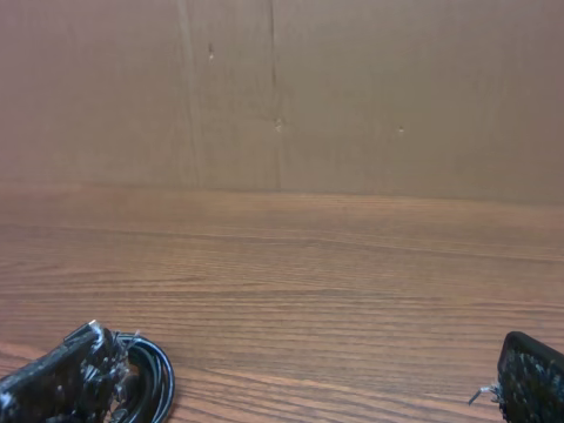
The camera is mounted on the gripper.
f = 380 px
the spot at pixel (195, 81) depth estimate = 24.3 inches.
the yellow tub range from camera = Not in view.
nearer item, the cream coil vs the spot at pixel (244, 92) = Not in view.
the spot at pixel (389, 263) camera range = 17.4 inches.
